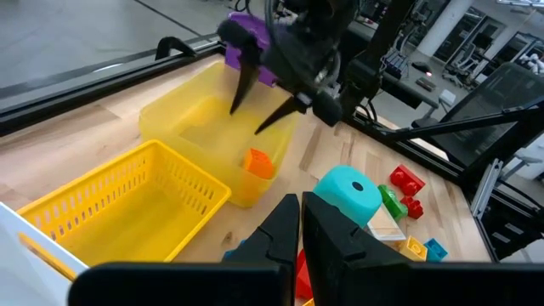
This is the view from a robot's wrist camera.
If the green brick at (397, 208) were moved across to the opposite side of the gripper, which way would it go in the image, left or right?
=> Left.
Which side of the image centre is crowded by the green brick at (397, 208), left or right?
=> Right.
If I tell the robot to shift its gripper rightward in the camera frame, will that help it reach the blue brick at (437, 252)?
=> Yes.
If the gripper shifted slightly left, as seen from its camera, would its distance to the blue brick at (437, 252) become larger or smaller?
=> Larger.
